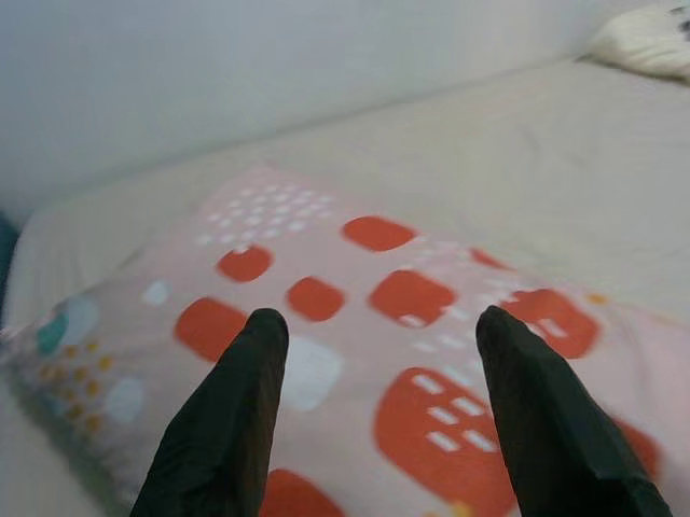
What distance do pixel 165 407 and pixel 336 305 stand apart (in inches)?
5.34

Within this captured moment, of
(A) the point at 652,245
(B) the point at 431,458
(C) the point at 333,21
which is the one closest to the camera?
(B) the point at 431,458

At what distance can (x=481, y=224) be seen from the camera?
579 mm

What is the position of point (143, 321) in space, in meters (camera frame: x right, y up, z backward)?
(-0.160, -0.051, -0.340)

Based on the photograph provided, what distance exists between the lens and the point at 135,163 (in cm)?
76.1

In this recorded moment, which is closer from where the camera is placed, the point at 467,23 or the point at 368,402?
the point at 368,402

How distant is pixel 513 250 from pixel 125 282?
431 mm

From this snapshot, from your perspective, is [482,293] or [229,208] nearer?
[482,293]

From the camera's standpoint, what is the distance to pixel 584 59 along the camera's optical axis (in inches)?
38.61

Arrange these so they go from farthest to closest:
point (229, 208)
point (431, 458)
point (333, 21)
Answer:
point (333, 21) → point (229, 208) → point (431, 458)

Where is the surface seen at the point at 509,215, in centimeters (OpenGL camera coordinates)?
(21.8, 5.5, -59.0)

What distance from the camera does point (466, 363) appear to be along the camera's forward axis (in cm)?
27.2

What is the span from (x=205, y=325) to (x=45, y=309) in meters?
0.315

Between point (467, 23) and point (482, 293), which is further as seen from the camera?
point (467, 23)

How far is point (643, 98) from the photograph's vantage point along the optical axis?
832 mm

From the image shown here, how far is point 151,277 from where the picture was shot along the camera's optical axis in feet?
1.204

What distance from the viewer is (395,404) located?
0.849ft

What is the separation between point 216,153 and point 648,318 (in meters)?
0.705

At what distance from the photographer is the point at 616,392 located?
0.258 m

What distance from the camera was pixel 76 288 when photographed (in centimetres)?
53.8

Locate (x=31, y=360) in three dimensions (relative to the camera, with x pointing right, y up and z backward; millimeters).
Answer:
(-282, -92, -384)

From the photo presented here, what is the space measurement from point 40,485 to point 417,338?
360 mm

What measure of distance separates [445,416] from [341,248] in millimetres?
159
